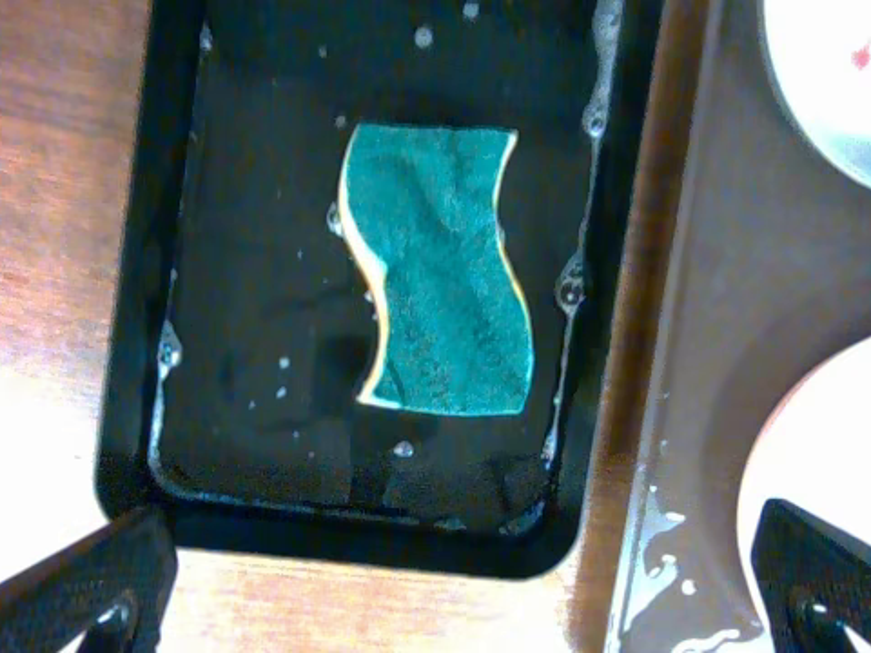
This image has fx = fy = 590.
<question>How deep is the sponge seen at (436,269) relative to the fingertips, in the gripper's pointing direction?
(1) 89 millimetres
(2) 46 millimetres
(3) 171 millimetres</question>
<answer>(3)</answer>
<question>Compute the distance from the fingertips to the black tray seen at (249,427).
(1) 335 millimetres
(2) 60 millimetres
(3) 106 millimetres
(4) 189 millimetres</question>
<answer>(4)</answer>
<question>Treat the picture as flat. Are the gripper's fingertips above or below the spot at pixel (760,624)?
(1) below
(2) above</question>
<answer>(2)</answer>
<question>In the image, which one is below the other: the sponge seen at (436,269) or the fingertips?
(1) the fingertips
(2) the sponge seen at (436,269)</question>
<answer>(1)</answer>
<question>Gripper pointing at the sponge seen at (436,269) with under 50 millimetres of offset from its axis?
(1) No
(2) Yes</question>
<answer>(2)</answer>
